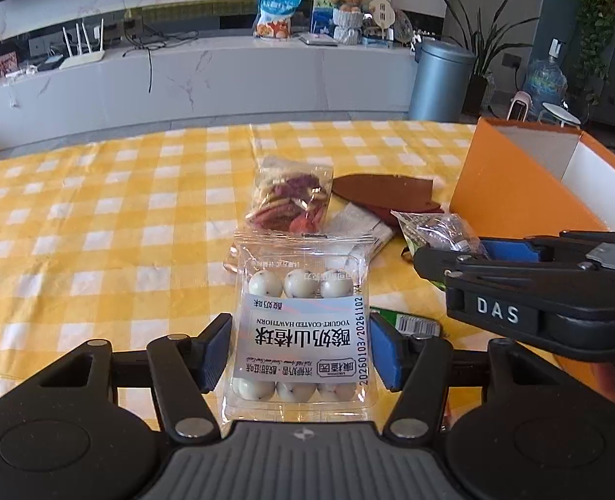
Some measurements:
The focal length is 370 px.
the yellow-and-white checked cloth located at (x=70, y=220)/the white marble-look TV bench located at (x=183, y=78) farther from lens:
white marble-look TV bench
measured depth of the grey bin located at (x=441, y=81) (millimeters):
1359
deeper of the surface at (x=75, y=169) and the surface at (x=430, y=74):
surface at (x=430, y=74)
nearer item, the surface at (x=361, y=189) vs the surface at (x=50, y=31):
surface at (x=361, y=189)
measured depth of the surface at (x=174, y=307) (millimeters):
270
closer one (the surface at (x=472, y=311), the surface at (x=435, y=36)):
surface at (x=472, y=311)
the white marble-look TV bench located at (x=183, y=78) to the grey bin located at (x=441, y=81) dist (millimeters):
1059
